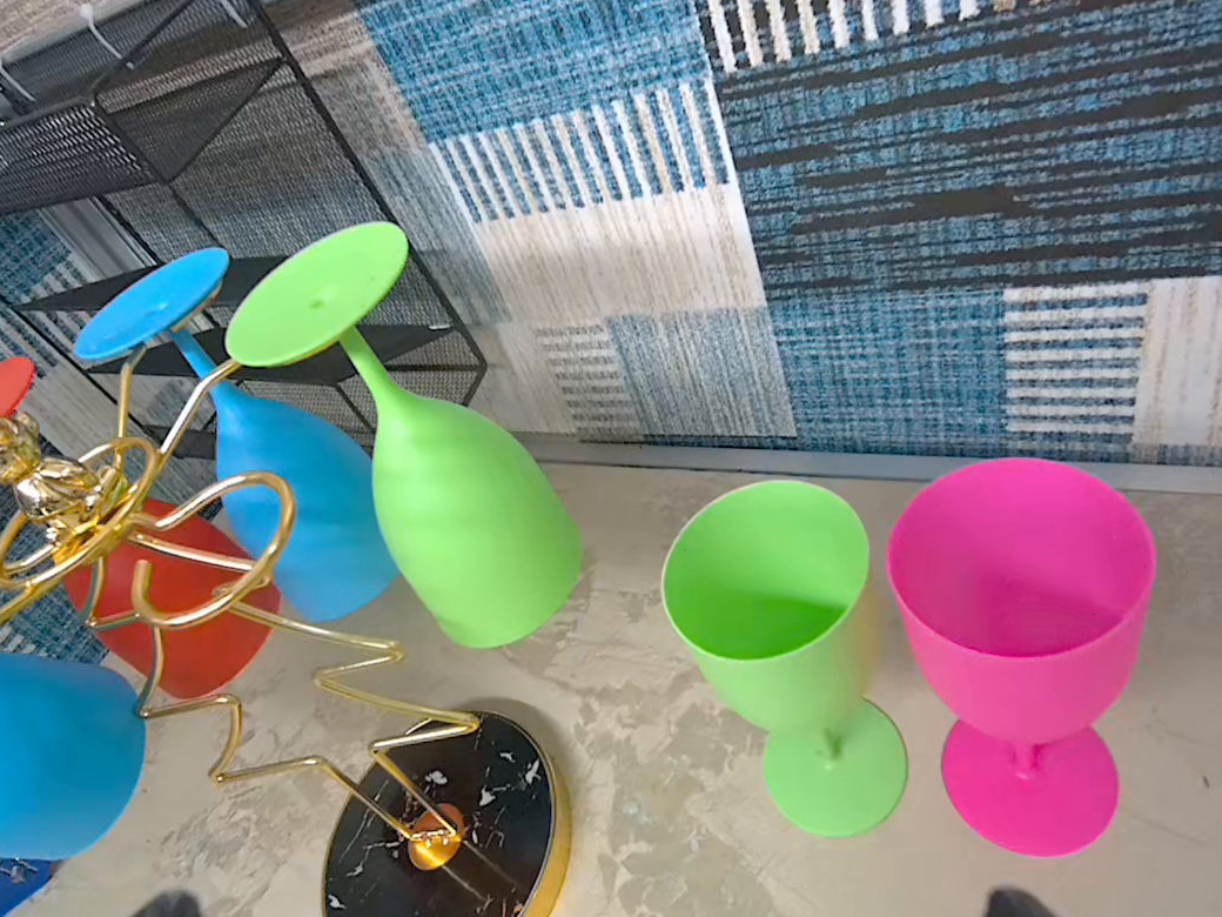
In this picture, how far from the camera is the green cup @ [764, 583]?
Relative to the camera, the green cup @ [764, 583] sits at a depth of 0.366 m.
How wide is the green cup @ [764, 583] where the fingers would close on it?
Measured across, the green cup @ [764, 583] comes to 0.066 m.
